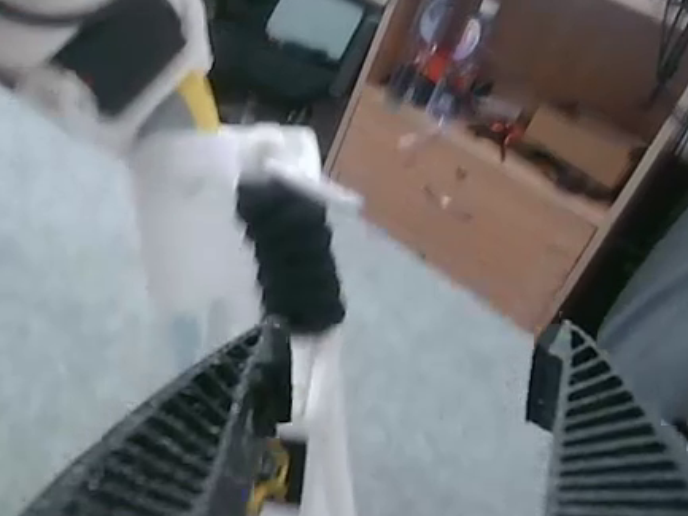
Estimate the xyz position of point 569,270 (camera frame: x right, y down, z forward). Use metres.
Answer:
(0.397, 0.022, 1.272)

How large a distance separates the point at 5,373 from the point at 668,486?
1.122ft

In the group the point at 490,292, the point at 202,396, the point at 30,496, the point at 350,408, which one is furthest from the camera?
the point at 490,292

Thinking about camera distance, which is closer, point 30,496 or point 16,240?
point 30,496

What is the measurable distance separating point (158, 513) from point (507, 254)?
4.204 feet

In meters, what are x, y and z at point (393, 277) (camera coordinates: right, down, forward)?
(0.038, 0.014, 0.550)

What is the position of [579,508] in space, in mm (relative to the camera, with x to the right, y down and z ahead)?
(27, 29, 86)

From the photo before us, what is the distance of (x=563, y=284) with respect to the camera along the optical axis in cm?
128.5

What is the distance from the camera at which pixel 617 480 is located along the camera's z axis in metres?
0.089

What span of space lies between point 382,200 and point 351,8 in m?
0.609

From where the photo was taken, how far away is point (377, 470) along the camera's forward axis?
0.391 m

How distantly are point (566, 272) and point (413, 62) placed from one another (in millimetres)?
511

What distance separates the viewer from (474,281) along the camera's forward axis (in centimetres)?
138.2

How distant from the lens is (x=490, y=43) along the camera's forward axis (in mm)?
1402

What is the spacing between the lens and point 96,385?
37.3 centimetres

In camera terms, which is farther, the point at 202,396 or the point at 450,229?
the point at 450,229

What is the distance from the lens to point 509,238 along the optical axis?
4.316ft

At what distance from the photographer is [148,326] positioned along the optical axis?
418 millimetres

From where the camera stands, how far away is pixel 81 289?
42.4cm

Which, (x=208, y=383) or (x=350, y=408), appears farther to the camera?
(x=350, y=408)

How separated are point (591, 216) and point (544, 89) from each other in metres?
0.313

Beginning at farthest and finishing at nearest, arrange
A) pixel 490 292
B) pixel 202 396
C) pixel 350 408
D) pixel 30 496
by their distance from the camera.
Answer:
1. pixel 490 292
2. pixel 350 408
3. pixel 30 496
4. pixel 202 396

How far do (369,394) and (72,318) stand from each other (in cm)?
17.6
